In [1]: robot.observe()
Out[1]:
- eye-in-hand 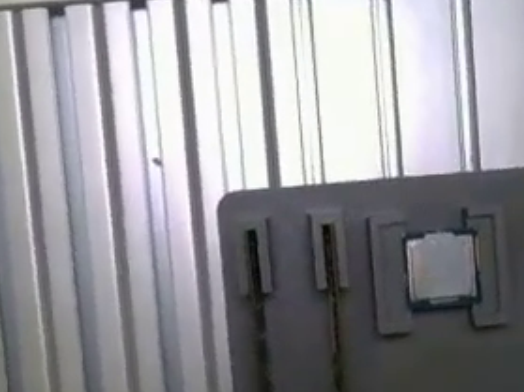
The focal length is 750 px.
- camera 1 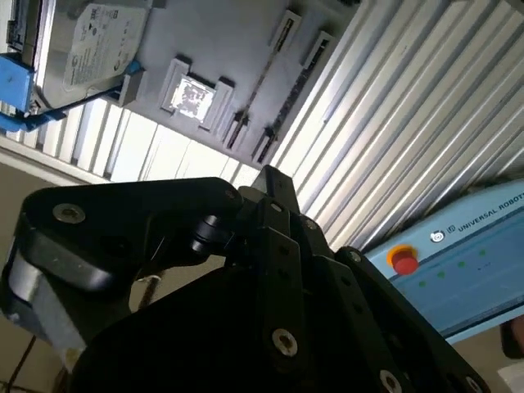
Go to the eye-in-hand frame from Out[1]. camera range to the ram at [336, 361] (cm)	35.5
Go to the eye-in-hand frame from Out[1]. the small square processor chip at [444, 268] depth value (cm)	35.0
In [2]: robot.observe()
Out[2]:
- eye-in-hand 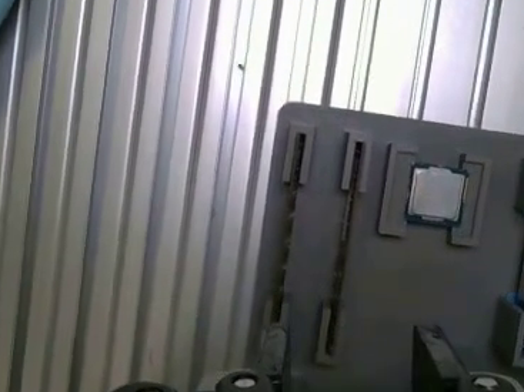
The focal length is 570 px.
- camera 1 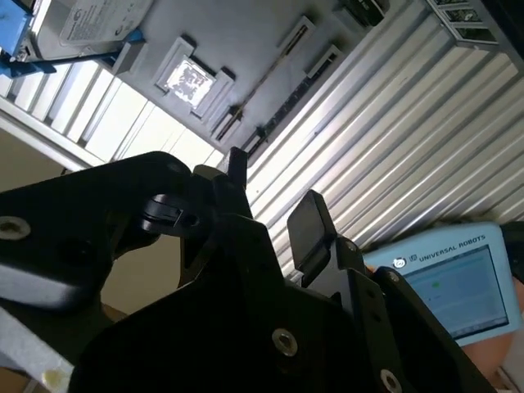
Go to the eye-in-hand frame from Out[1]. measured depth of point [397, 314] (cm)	35.2
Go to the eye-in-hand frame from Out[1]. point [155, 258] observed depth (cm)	37.4
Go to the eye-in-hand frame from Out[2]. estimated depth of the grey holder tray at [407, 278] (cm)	36.2
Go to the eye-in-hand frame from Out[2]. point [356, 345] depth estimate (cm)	36.9
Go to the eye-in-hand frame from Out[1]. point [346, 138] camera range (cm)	37.3
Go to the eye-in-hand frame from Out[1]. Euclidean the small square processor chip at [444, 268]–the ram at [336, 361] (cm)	6.8
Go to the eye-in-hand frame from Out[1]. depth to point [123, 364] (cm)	37.0
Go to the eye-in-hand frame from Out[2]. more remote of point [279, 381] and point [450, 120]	point [450, 120]
